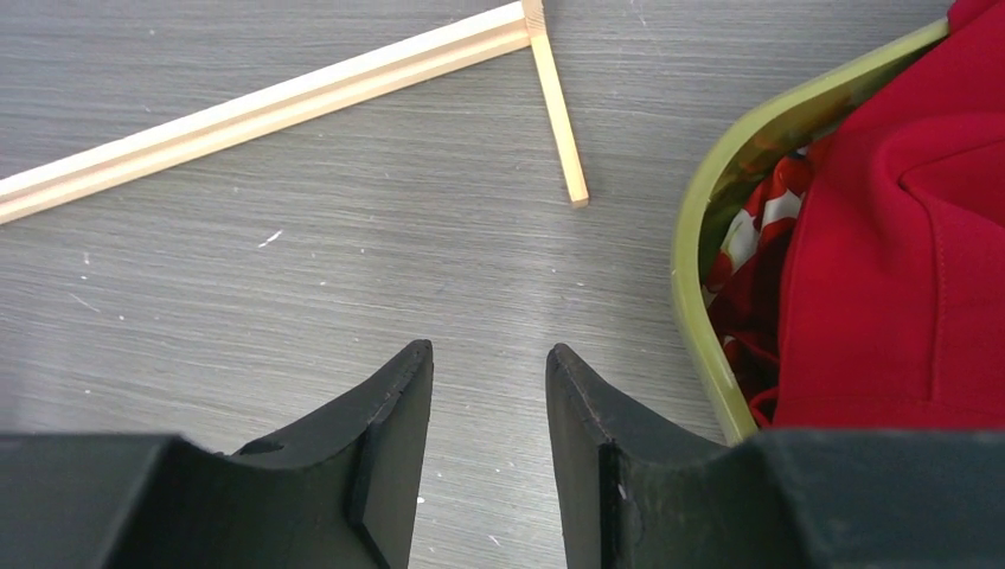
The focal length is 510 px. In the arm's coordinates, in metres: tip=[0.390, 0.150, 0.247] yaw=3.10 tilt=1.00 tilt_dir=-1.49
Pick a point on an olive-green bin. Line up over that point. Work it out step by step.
Olive-green bin: at (776, 129)
Going straight down, the gripper lands at: (552, 351)
Offset right in the picture ≈ 0.109 m
Offset up in the picture ≈ 0.093 m
Picture right, in the arm's axes = (cos(yaw), sin(yaw)) = (cos(3.10), sin(3.10)) = (-0.999, 0.042)
Picture up, in the arm's axes = (-sin(yaw), cos(yaw)) = (-0.042, -0.999)
Move = offset right × picture right + offset up × picture up = 0.109 × (-0.999, 0.042) + 0.093 × (-0.042, -0.999) = (-0.113, -0.088) m
New position = tip + move = (0.390, 0.150) + (-0.113, -0.088) = (0.277, 0.062) m
Distance to move = √((-0.113)² + (-0.088)²) = 0.143 m
Lined up before moving (within 0.02 m)? 0.143 ≥ 0.02, so no
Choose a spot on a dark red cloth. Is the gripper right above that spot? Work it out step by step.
Dark red cloth: at (891, 319)
Going straight down, the gripper lands at: (552, 351)
Offset right in the picture ≈ 0.127 m
Offset up in the picture ≈ 0.010 m
Picture right, in the arm's axes = (cos(yaw), sin(yaw)) = (cos(3.10), sin(3.10)) = (-0.999, 0.042)
Picture up, in the arm's axes = (-sin(yaw), cos(yaw)) = (-0.042, -0.999)
Move = offset right × picture right + offset up × picture up = 0.127 × (-0.999, 0.042) + 0.010 × (-0.042, -0.999) = (-0.127, -0.005) m
New position = tip + move = (0.390, 0.150) + (-0.127, -0.005) = (0.263, 0.145) m
Distance to move = √((-0.127)² + (-0.005)²) = 0.127 m
Lined up (within 0.02 m)? 0.127 ≥ 0.02, so no
